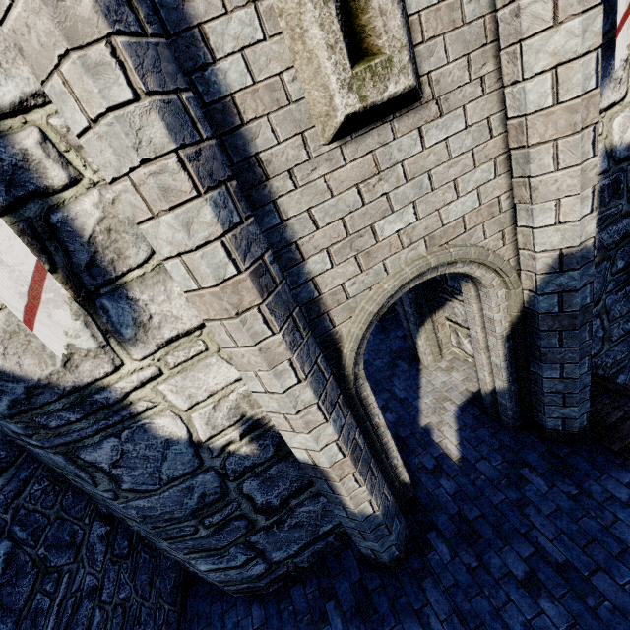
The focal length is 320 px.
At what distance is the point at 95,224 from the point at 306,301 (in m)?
1.63

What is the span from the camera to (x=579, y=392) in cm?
379

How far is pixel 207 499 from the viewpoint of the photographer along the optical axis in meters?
3.29

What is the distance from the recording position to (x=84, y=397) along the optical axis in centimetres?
251

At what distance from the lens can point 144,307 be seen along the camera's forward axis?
2.42 m

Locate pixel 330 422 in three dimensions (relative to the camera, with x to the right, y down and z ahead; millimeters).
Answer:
(129, 912, 2664)

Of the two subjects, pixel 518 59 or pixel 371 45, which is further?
pixel 518 59

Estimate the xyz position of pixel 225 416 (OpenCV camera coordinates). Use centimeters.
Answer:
(-85, 97, 300)

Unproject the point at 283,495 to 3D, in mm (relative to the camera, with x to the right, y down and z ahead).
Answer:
(-357, 2082, 3631)

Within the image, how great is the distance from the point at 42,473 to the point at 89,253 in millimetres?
2996

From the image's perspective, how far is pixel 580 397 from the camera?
3.85 metres

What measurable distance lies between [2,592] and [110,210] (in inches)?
131

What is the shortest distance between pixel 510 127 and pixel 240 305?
269 cm

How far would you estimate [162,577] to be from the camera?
4.41 metres

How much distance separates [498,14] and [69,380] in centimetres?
423

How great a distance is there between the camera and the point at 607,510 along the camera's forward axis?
355 cm

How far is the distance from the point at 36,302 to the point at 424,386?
5.74 m

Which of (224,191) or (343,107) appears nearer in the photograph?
(224,191)

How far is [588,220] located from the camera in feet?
9.22

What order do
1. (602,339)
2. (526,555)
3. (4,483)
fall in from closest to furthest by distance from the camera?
(4,483)
(526,555)
(602,339)

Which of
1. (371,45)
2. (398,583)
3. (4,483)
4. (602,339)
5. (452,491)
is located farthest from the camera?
(602,339)

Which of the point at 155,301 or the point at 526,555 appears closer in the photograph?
the point at 155,301

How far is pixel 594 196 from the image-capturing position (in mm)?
2719
